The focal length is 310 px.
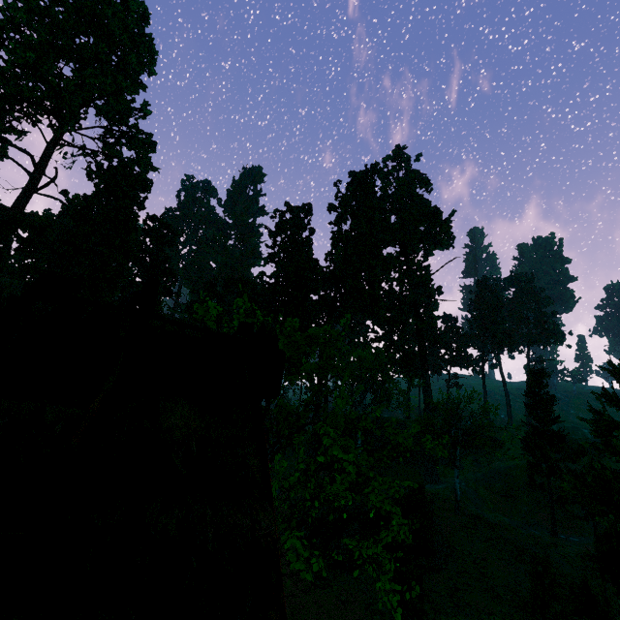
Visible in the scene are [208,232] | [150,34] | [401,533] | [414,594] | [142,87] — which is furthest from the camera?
[208,232]

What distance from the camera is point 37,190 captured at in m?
30.2

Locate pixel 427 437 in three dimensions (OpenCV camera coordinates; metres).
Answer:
(3.33, 3.60, 8.77)

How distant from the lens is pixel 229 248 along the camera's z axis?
72.5 m

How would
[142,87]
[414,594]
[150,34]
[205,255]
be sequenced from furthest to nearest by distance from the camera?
[205,255], [150,34], [142,87], [414,594]

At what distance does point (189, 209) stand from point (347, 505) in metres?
72.1

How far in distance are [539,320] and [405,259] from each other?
38636 mm

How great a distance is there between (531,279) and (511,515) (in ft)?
184

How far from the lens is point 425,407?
135ft

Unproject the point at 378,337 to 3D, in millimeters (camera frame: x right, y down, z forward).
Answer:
(11697, 4729, 53094)

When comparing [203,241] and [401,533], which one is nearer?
[401,533]

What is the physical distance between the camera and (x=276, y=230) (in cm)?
4325

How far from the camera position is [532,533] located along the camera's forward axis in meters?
27.9

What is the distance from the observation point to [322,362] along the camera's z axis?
7.45 meters

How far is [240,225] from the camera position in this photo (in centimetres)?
7738

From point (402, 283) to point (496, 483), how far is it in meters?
26.9

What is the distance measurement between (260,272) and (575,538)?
150 feet

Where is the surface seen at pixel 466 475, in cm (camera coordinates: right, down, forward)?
(2060, 2175, 4081)

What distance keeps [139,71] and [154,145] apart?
7.25 metres

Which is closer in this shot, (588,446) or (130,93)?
(588,446)

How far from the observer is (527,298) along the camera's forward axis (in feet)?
229

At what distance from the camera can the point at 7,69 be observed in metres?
30.4
